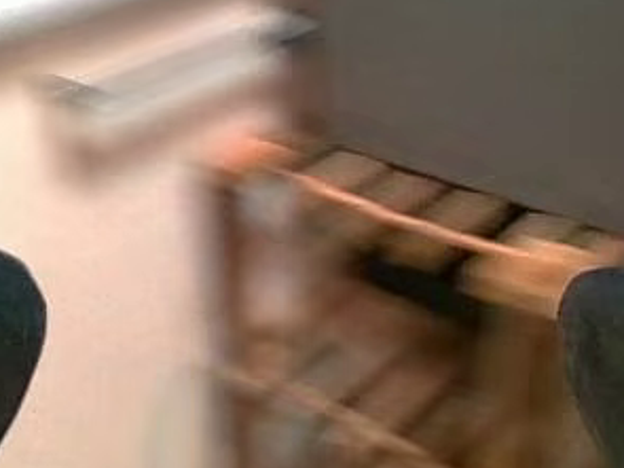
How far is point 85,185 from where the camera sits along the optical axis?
576mm

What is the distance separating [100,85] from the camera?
1.787ft

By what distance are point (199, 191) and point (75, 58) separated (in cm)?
12.6

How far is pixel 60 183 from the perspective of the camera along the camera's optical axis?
0.557m

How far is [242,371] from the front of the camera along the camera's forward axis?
667 mm

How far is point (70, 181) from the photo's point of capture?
22.24 inches

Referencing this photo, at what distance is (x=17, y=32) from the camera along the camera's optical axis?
49.7cm

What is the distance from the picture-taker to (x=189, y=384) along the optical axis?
0.747 m

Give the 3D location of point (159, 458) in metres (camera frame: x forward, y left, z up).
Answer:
(0.773, 0.139, -0.203)

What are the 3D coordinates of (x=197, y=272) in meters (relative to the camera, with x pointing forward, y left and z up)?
(0.694, 0.094, -0.031)

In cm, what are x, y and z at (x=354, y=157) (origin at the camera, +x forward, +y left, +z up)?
(54.0, -2.5, 4.7)

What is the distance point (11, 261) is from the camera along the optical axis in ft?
0.306

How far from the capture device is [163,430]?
0.763 m
